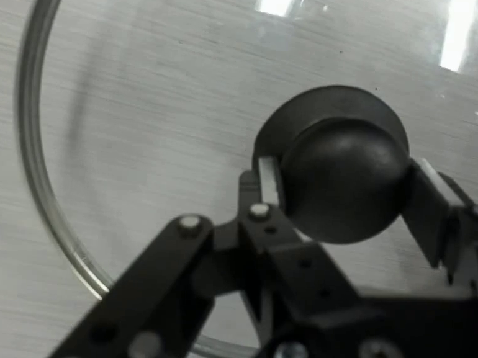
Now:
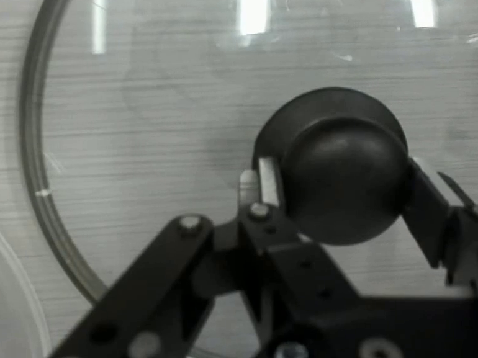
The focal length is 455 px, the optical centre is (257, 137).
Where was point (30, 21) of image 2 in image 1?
out of view
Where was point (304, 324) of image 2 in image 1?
on the gripper
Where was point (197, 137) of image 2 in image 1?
out of view
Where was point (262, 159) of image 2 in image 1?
on the gripper
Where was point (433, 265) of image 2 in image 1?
on the gripper
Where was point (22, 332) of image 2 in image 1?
out of view
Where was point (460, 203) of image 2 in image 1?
on the gripper
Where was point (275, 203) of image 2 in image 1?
on the gripper
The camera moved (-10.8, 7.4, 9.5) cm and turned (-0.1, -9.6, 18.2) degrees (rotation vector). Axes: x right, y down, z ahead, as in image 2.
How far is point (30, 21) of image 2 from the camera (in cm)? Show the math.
Same point in image 1: out of view, so can't triangulate
Estimated depth ≈ 17.9 cm
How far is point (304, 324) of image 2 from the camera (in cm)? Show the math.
Same point in image 1: it moves with the camera, so can't triangulate
Estimated depth ≈ 8.4 cm
